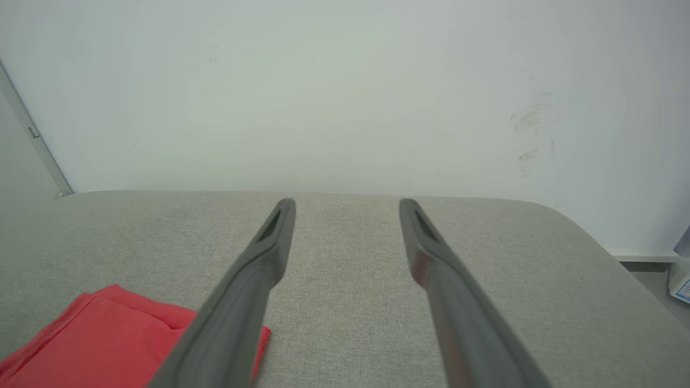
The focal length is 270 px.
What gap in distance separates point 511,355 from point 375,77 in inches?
24.03

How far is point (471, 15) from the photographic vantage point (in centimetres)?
51.4

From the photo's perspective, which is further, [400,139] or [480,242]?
[400,139]

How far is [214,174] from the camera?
764 mm

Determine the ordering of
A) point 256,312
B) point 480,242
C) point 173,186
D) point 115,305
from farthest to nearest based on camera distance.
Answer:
point 173,186 > point 480,242 > point 115,305 > point 256,312

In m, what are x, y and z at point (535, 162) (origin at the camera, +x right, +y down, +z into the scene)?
(0.469, -0.069, 0.634)

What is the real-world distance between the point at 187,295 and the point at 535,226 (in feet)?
1.665

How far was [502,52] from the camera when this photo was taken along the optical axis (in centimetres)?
53.6

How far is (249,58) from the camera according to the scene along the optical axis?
1.965ft

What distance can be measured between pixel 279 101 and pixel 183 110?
26.8 cm

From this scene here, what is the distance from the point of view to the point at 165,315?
0.889ft

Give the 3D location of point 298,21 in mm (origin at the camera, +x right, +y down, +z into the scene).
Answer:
(-96, -359, 554)

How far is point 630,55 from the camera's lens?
503 mm

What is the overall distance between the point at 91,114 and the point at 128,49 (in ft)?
0.834

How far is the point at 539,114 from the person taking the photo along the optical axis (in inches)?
22.90

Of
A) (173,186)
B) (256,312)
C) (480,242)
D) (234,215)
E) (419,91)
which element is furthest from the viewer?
(173,186)

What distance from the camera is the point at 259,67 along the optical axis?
1.986 ft

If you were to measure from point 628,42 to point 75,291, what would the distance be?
1022mm

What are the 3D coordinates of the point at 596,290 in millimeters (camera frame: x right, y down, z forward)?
(301, 120, 298)

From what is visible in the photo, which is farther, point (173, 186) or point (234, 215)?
point (173, 186)

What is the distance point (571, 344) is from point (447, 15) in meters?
0.573

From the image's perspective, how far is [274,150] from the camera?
0.704 metres

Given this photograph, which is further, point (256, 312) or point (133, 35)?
point (133, 35)
